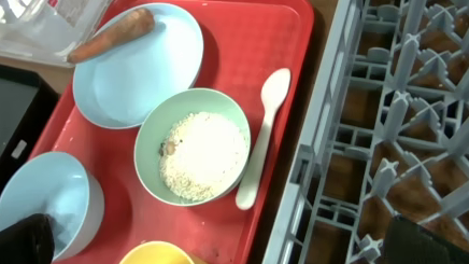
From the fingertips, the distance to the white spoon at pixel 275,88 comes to 291 mm.
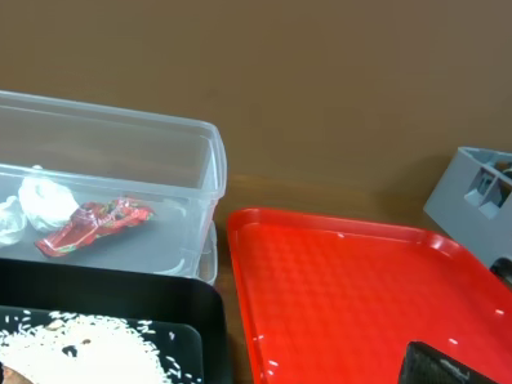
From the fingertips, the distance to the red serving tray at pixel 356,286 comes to 364 mm.
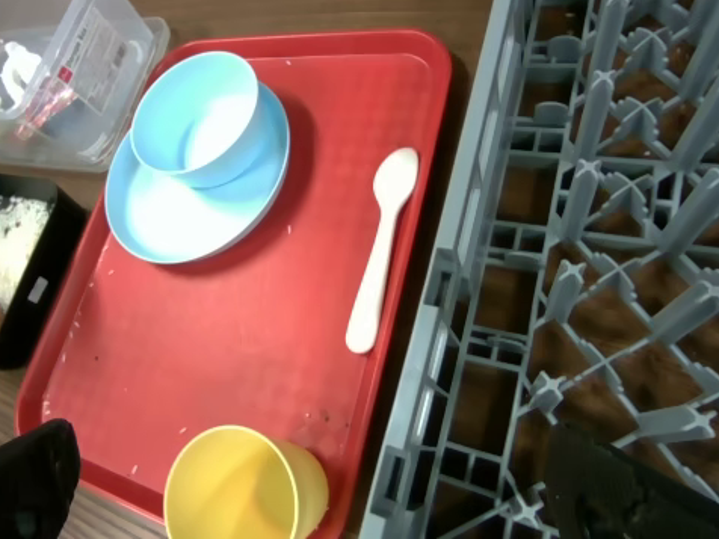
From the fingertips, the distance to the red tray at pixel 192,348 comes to 301 mm.
